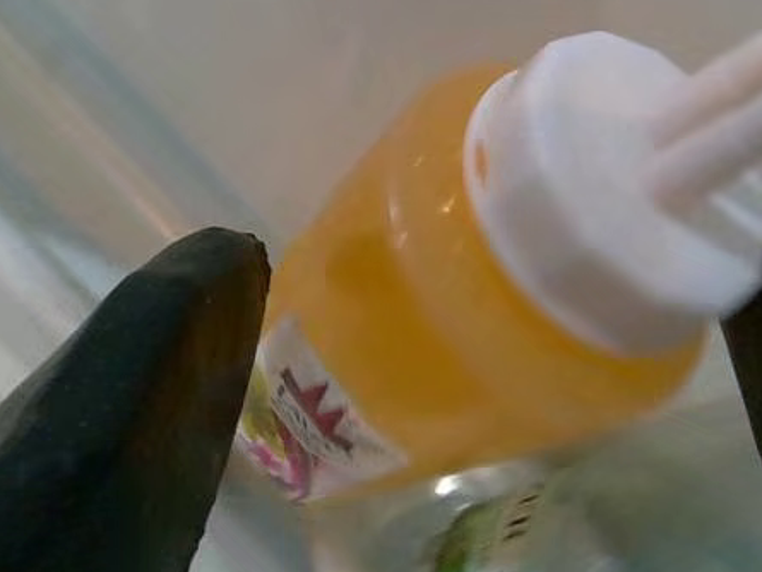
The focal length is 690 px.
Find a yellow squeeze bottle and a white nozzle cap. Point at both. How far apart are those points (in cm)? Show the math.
Yellow squeeze bottle: at (512, 280), depth ≈ 7.2 cm
White nozzle cap: at (615, 194), depth ≈ 6.7 cm
Gap across the image ≈ 1.3 cm
Depth gap = 7.2 - 6.7 = 0.5 cm
Distance = √(gap across the image² + depth gap²) = √(1.3² + 0.5²) = 1.4 cm
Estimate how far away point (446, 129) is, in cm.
7.8
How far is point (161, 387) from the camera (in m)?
0.07
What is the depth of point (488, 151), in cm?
7.2
